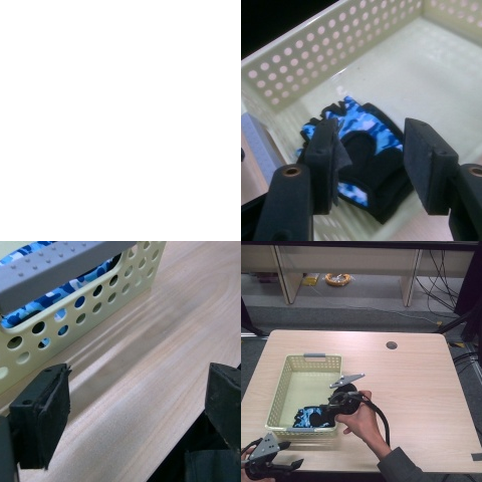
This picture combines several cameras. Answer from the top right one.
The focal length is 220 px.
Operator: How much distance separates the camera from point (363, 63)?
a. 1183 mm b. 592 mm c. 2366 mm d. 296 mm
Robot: d
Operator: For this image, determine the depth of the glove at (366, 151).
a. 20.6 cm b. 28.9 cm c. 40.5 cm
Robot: a
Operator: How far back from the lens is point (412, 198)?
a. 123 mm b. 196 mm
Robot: b
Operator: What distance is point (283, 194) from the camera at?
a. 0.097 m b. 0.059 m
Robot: b
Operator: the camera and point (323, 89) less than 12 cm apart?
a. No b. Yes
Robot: a
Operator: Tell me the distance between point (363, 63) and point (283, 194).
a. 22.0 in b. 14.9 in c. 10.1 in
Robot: c
